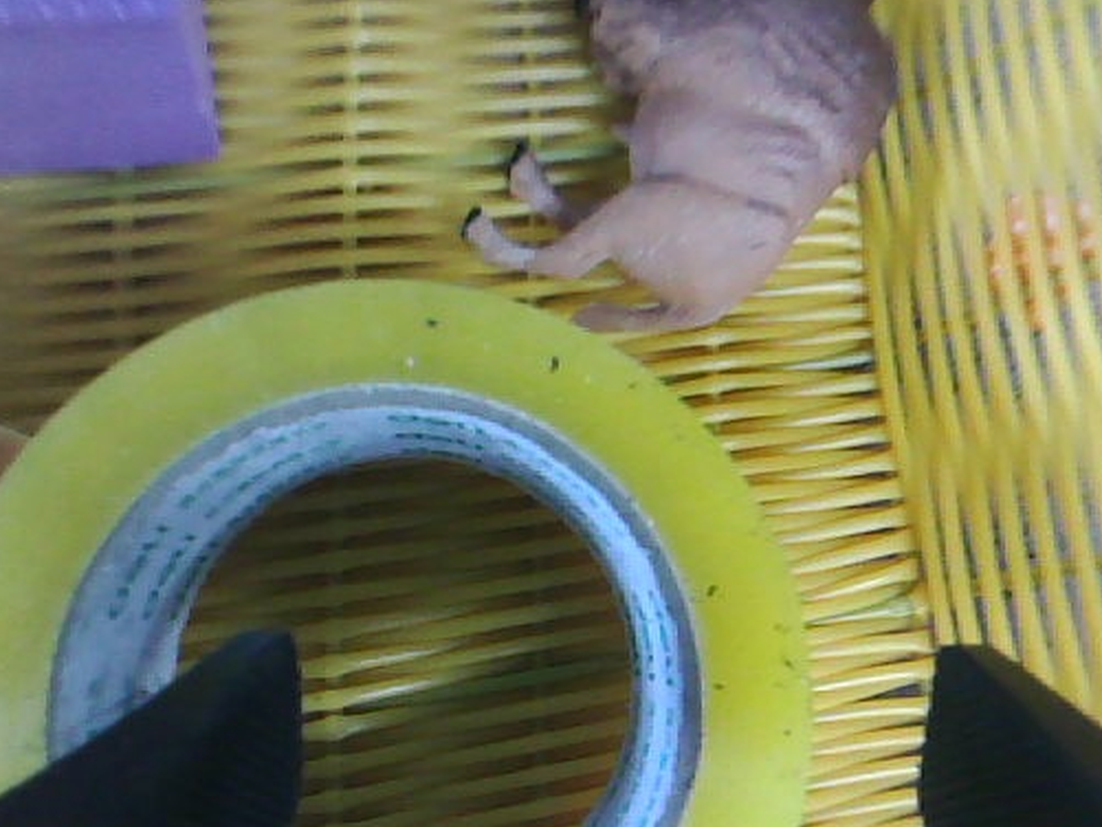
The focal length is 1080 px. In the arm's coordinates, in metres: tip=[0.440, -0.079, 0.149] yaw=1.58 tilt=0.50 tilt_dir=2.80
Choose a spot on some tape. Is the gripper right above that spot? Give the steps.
Tape: at (372, 645)
Going straight down, the gripper lands at: (560, 683)
Offset right in the picture ≈ -0.033 m
Offset up in the picture ≈ 0.007 m
Picture right, in the arm's axes = (cos(yaw), sin(yaw)) = (cos(1.58), sin(1.58)) = (-0.009, 1.000)
Picture up, in the arm's axes = (-sin(yaw), cos(yaw)) = (-1.000, -0.009)
Move = offset right × picture right + offset up × picture up = -0.033 × (-0.009, 1.000) + 0.007 × (-1.000, -0.009) = (-0.007, -0.033) m
Target = tip + move = (0.440, -0.079) + (-0.007, -0.033) = (0.433, -0.112) m
Length of the move = √((-0.007)² + (-0.033)²) = 0.034 m
Lined up (within 0.02 m)? 0.034 ≥ 0.02, so no
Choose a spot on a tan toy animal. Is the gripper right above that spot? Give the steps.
Tan toy animal: at (724, 117)
Going straight down, the gripper lands at: (560, 683)
Offset right in the picture ≈ 0.026 m
Offset up in the picture ≈ 0.095 m
Picture right, in the arm's axes = (cos(yaw), sin(yaw)) = (cos(1.58), sin(1.58)) = (-0.009, 1.000)
Picture up, in the arm's axes = (-sin(yaw), cos(yaw)) = (-1.000, -0.009)
Move = offset right × picture right + offset up × picture up = 0.026 × (-0.009, 1.000) + 0.095 × (-1.000, -0.009) = (-0.095, 0.025) m
Target = tip + move = (0.440, -0.079) + (-0.095, 0.025) = (0.345, -0.054) m
Length of the move = √((-0.095)² + 0.025²) = 0.098 m
Lined up (within 0.02 m)? 0.098 ≥ 0.02, so no
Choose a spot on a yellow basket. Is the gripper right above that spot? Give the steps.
Yellow basket: at (1021, 414)
Going straight down, the gripper lands at: (560, 683)
Offset right in the picture ≈ 0.077 m
Offset up in the picture ≈ 0.045 m
Picture right, in the arm's axes = (cos(yaw), sin(yaw)) = (cos(1.58), sin(1.58)) = (-0.009, 1.000)
Picture up, in the arm's axes = (-sin(yaw), cos(yaw)) = (-1.000, -0.009)
Move = offset right × picture right + offset up × picture up = 0.077 × (-0.009, 1.000) + 0.045 × (-1.000, -0.009) = (-0.046, 0.077) m
Target = tip + move = (0.440, -0.079) + (-0.046, 0.077) = (0.394, -0.002) m
Length of the move = √((-0.046)² + 0.077²) = 0.090 m
Lined up (within 0.02 m)? 0.090 ≥ 0.02, so no
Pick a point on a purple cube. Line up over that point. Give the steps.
Purple cube: at (60, 51)
Going straight down, the gripper lands at: (560, 683)
Offset right in the picture ≈ -0.071 m
Offset up in the picture ≈ 0.089 m
Picture right, in the arm's axes = (cos(yaw), sin(yaw)) = (cos(1.58), sin(1.58)) = (-0.009, 1.000)
Picture up, in the arm's axes = (-sin(yaw), cos(yaw)) = (-1.000, -0.009)
Move = offset right × picture right + offset up × picture up = -0.071 × (-0.009, 1.000) + 0.089 × (-1.000, -0.009) = (-0.088, -0.072) m
Target = tip + move = (0.440, -0.079) + (-0.088, -0.072) = (0.352, -0.151) m
Length of the move = √((-0.088)² + (-0.072)²) = 0.114 m
Lined up before moving (within 0.02 m)? 0.114 ≥ 0.02, so no
